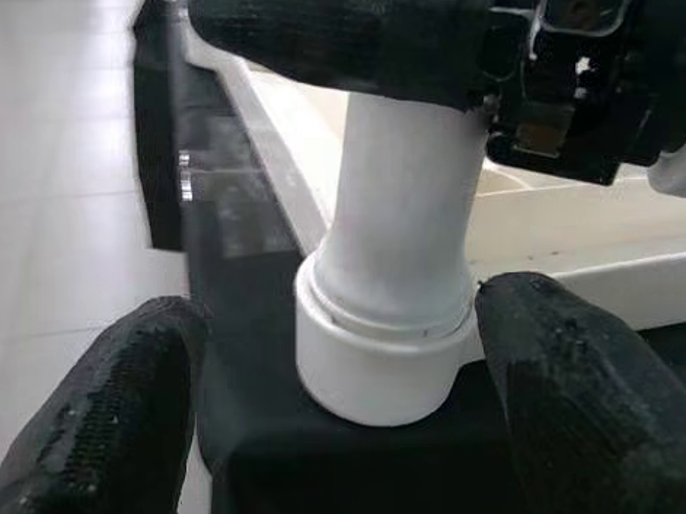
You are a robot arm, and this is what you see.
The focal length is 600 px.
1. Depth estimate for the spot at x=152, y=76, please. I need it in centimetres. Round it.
89
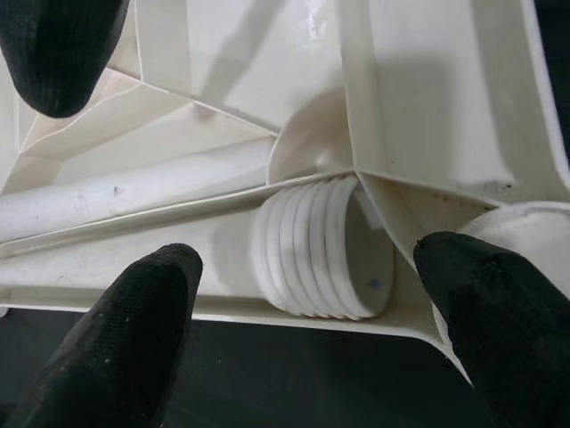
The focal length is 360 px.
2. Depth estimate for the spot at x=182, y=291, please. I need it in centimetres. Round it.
8
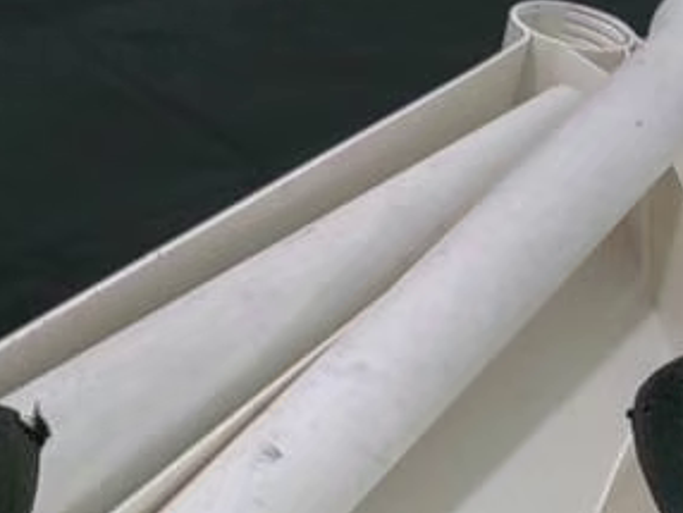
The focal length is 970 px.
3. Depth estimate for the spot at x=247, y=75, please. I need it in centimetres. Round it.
45
